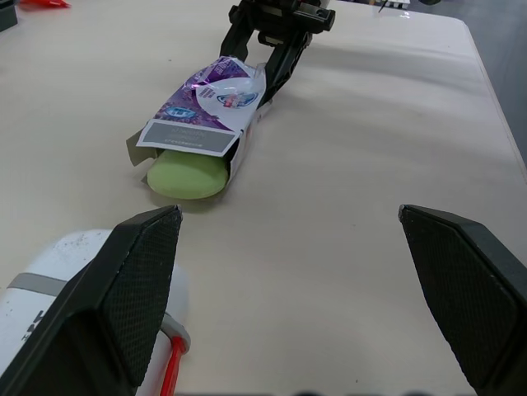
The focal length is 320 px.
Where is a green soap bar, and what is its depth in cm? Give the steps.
Position in the image: (178, 175)
Opposite edges: (148, 171), (227, 181)
Size in pixels = sqrt((227 - 148)**2 + (181 - 171)**2) = 80 px
True size ~ 4.9 cm
Distance = focal length * true size / size in pixels = 320 * 4.9 / 80 = 19.6 cm
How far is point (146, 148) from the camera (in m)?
0.22
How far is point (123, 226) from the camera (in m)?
0.08
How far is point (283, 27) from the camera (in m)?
0.28
